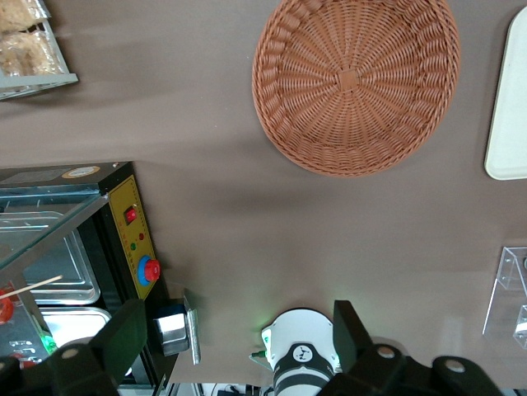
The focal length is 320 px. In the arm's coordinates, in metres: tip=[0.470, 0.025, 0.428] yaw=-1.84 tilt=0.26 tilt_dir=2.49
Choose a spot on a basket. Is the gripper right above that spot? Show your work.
Basket: pixel (355, 82)
Going straight down, the gripper lands at: (279, 142)
Gap right in the picture ~ 0.117 m
Gap up in the picture ~ 0.088 m
Picture right, in the arm's axes = (cos(yaw), sin(yaw)) = (cos(-1.84), sin(-1.84)) = (-0.266, -0.964)
Picture up, in the arm's axes = (-sin(yaw), cos(yaw)) = (0.964, -0.266)
Move = gap right * picture right + gap up * picture up = 0.117 * (-0.266, -0.964) + 0.088 * (0.964, -0.266) = (0.054, -0.136) m
Target = tip + move = (0.470, 0.025) + (0.054, -0.136) = (0.524, -0.111) m
Distance to move = sqrt(0.054**2 + (-0.136)**2) = 0.146 m
Lined up (within 0.02 m)? 0.146 >= 0.02, so no
